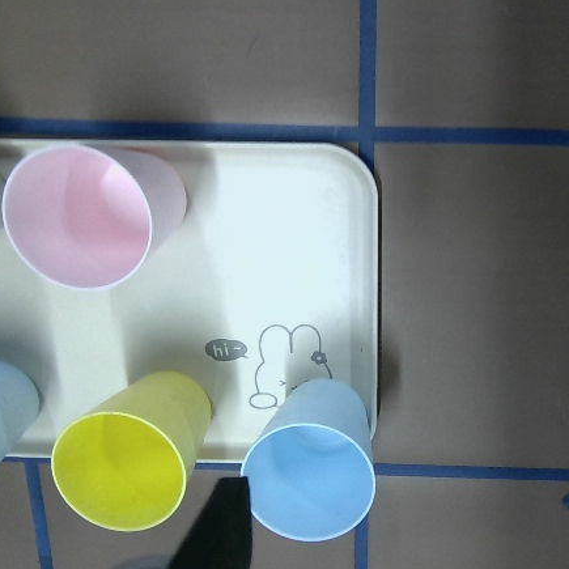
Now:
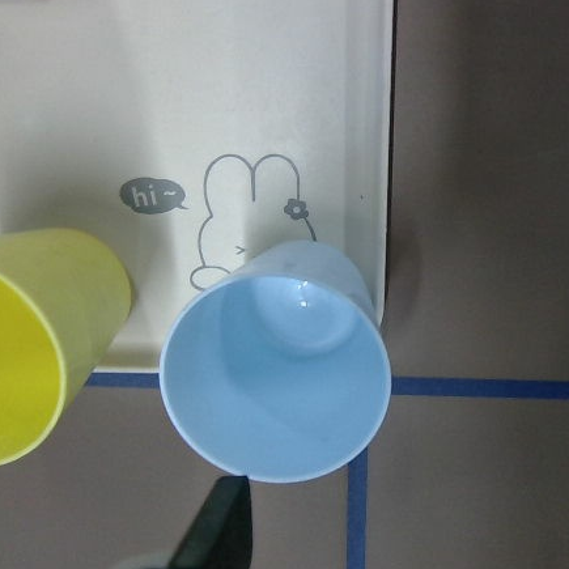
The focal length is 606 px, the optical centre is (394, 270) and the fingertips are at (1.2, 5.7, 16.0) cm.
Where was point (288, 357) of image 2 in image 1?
[314, 452]
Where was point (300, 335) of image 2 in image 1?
[322, 439]
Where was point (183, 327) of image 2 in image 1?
[257, 449]
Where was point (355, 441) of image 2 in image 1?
[354, 518]
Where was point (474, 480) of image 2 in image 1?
[442, 534]
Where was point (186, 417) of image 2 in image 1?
[254, 500]
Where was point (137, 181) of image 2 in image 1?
[216, 341]
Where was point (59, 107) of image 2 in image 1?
[168, 299]
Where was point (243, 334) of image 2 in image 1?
[286, 441]
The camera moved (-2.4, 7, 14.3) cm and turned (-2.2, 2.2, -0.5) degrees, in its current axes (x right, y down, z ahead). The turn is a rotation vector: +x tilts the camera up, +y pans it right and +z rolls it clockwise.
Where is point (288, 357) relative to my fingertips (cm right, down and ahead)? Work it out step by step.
In image 1: (314, 452)
Lens distortion: small
Corrected for the turn = (314, 452) rotated by (2.2, -2.2, 0.5) degrees = (290, 427)
Parallax in y = 427 - 357 = 70 px
Pixels from centre = 427 - 270 = 157 px
Depth = (focal length * move down - pixels from centre * move ahead) / parallax = (606 * 7 - 157 * 14.3) / 70 = (4242 - 2245.1) / 70 = 1996.9 / 70 = 28.5 cm
Right of the camera = (x - centre x) * depth / focal length = (288 - 394) * 28.5 / 606 = -5.0 cm
Down from the camera = (y - centre y) * depth / focal length = (357 - 270) * 28.5 / 606 = 4.1 cm
Offset = (right, down, depth) - fingertips = (-5.0, 4.1, 28.5) - (1.2, 5.7, 16.0) = (-6.2, -1.6, 12.5) cm
Between the fingers? no
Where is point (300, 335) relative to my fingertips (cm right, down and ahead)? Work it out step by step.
In image 1: (322, 439)
Lens distortion: small
Corrected for the turn = (322, 439) rotated by (2.2, -2.2, 0.5) degrees = (298, 414)
Parallax in y = 414 - 335 = 79 px
Pixels from centre = 414 - 270 = 144 px
Depth = (focal length * move down - pixels from centre * move ahead) / parallax = (606 * 7 - 144 * 14.3) / 79 = (4242 - 2059.2) / 79 = 2182.8 / 79 = 27.6 cm
Right of the camera = (x - centre x) * depth / focal length = (300 - 394) * 27.6 / 606 = -4.3 cm
Down from the camera = (y - centre y) * depth / focal length = (335 - 270) * 27.6 / 606 = 3.0 cm
Offset = (right, down, depth) - fingertips = (-4.3, 3.0, 27.6) - (1.2, 5.7, 16.0) = (-5.5, -2.7, 11.6) cm
Between the fingers? no
